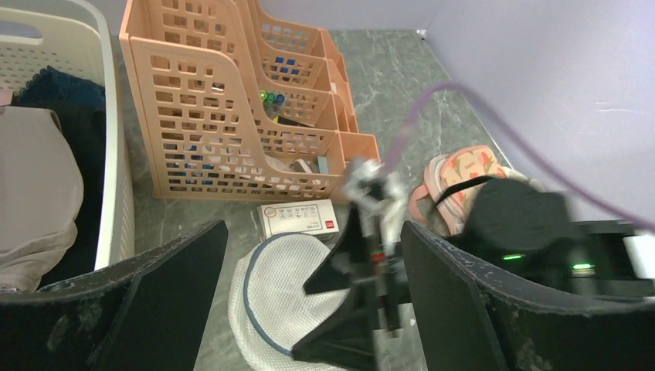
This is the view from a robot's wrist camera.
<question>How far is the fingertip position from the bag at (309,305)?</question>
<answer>0.306 metres</answer>
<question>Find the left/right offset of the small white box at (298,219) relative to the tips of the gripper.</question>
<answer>Left by 0.037 metres</answer>
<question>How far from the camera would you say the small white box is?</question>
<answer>0.488 metres</answer>
